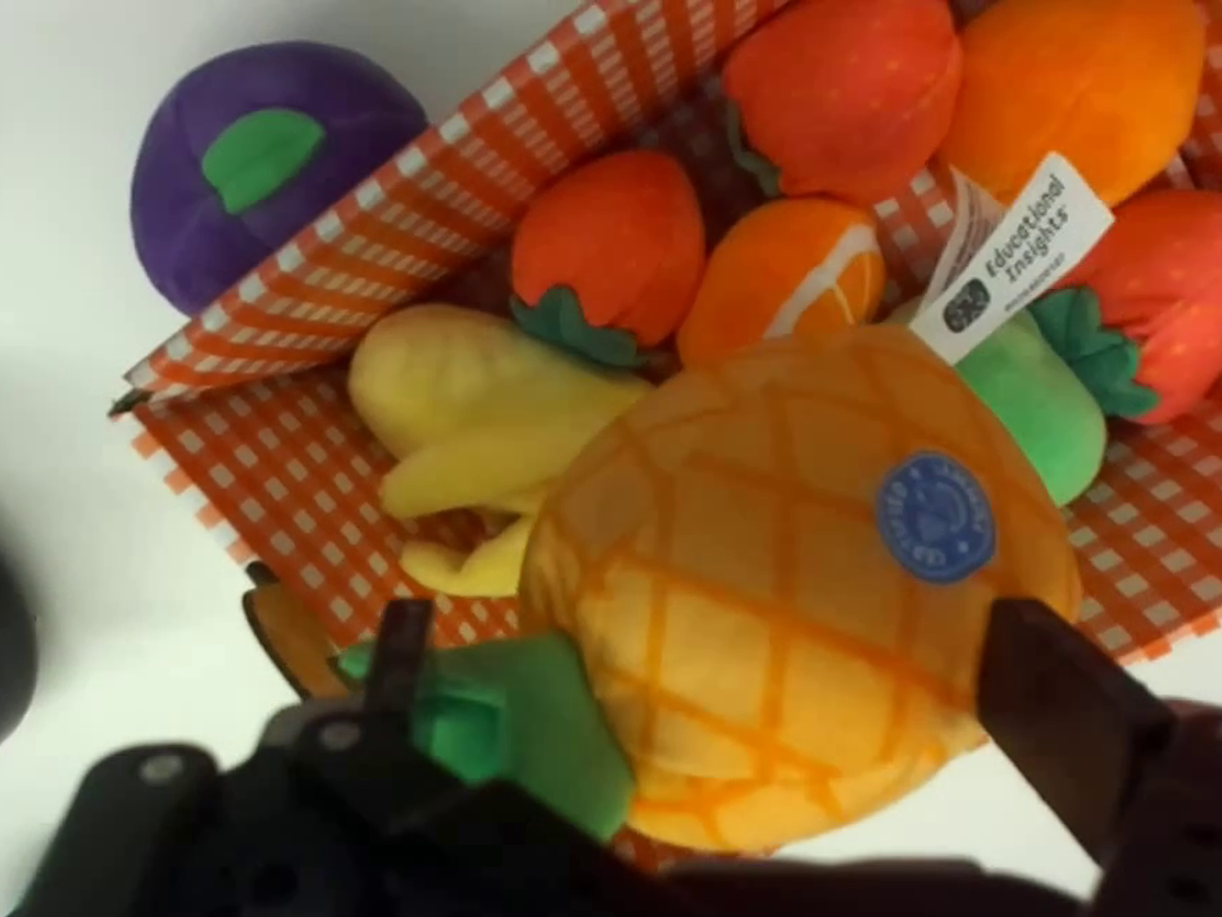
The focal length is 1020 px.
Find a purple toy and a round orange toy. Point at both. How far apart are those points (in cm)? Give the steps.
Purple toy: at (289, 116), depth ≈ 24.2 cm
Round orange toy: at (796, 268), depth ≈ 24.2 cm
Difference in the image plane ≈ 12.6 cm
Depth difference = 24.2 − 24.2 = 0.0 cm
Straight-line distance = √(difference in the image plane² + depth difference²) = √(12.6² + 0.0²) = 12.6 cm
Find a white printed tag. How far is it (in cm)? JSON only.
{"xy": [1054, 224], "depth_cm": 20.8}
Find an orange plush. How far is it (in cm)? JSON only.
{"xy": [1079, 85], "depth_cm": 22.1}
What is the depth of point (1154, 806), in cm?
9.6
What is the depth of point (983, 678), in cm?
15.8
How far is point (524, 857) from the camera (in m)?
0.089
